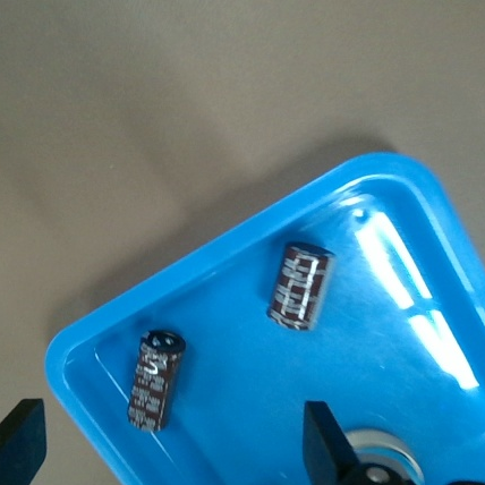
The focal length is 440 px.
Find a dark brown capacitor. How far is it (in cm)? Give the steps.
Position in the image: (161, 347)
Edge pixels: (141, 428), (166, 331)
Size in pixels = √((166 - 141)² + (428 - 331)²) = 100 px
Actual size ≈ 6.5 cm
Distance from the camera = focal length · actual size / size in pixels = 440 · 6.5 / 100 = 28.6 cm
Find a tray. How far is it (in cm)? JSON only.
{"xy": [416, 356], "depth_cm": 27.8}
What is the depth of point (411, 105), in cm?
24.2
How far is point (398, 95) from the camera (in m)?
0.241
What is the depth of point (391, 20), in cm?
23.1
